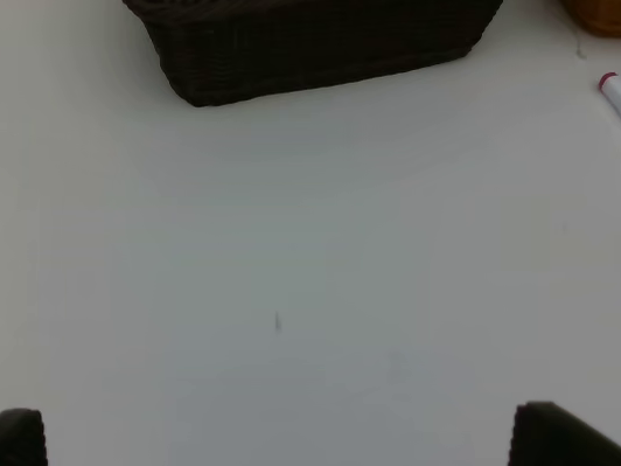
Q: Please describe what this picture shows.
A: The picture shows a pale, mostly empty surface with part of a dark woven container at the top, partial views of a brown object and a white object with a red end at the right, and dark gripper tips in the lower corners.
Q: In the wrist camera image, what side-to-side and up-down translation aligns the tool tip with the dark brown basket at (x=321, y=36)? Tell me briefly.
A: The move is 4.2 centimetres to the right and 2.5 centimetres up.
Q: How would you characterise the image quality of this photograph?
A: The image is somewhat soft, with limited fine detail.
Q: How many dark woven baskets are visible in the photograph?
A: There is one dark woven basket.
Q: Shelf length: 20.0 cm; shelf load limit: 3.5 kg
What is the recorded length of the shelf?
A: 20.0 cm
